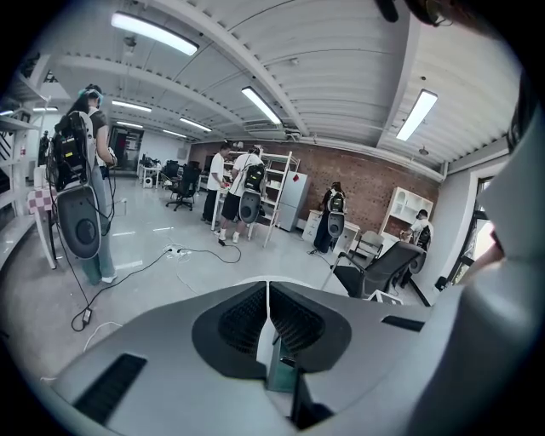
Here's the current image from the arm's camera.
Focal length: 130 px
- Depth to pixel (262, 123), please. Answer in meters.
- 3.144 meters
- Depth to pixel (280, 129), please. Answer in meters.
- 3.132 meters
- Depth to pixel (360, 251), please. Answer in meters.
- 2.838 meters
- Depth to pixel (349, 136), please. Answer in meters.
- 2.714 meters
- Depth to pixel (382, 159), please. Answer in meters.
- 2.394 meters
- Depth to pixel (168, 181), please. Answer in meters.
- 2.803 meters
